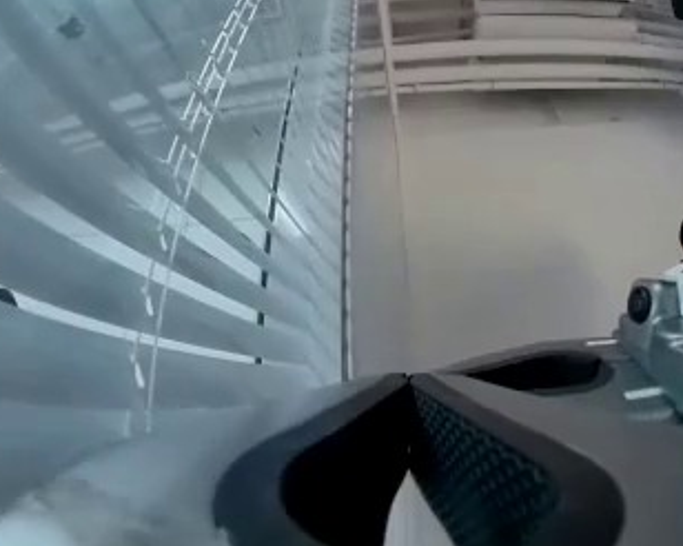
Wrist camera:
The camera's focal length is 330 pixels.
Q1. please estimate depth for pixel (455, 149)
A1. 151.9 cm

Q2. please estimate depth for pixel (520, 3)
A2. 97.9 cm

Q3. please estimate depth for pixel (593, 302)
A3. 125.6 cm

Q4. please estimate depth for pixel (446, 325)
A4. 139.8 cm

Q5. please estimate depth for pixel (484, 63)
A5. 119.8 cm

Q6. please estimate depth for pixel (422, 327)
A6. 142.2 cm

